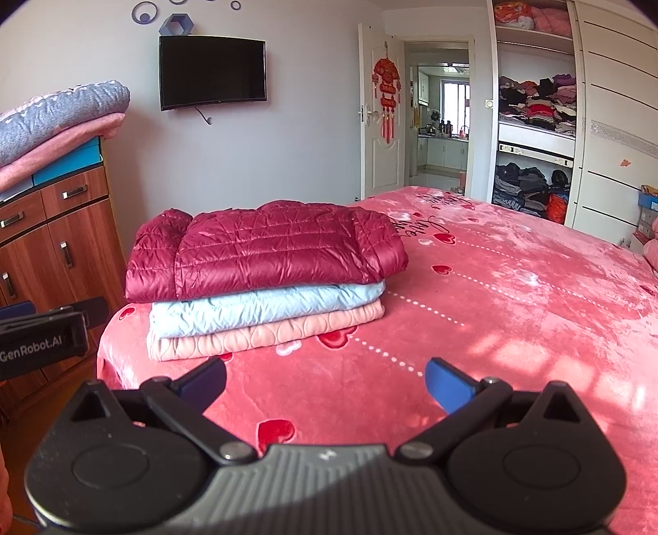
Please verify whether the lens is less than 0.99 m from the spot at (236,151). No.
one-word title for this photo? Bedroom
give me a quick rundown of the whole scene A bedroom seen from behind a gripper, with folded padded items stacked on a patterned bed. A wooden cabinet stands on the left and a wardrobe with clothes on its shelves is on the right. An open door at the back leads toward a kitchen-like area.
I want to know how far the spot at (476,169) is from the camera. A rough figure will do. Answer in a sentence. I'd say 2.3 m.
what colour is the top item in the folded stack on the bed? dark red / maroon
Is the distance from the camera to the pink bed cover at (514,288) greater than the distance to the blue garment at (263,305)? Yes.
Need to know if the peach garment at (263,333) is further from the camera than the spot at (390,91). No.
